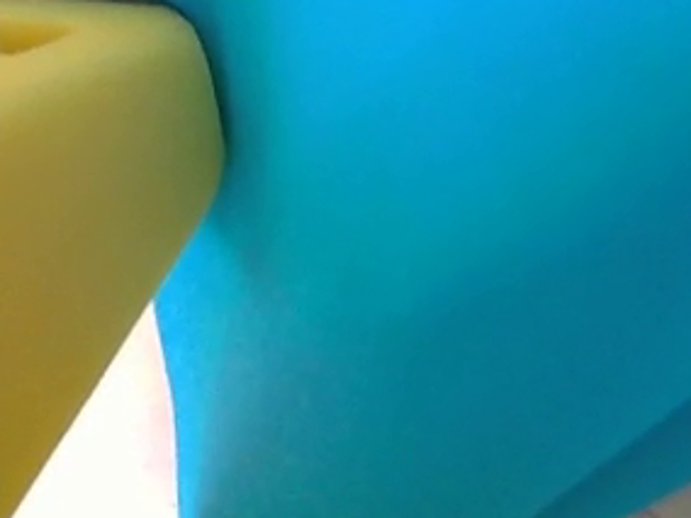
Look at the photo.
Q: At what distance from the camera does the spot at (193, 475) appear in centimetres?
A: Depth: 9.3 cm.
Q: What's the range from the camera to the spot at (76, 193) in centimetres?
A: Looks like 5.9 cm.
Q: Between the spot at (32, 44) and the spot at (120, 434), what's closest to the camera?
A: Pretty sure it's the spot at (32, 44).
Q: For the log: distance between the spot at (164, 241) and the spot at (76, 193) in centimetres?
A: Around 1.1 cm, point to point.
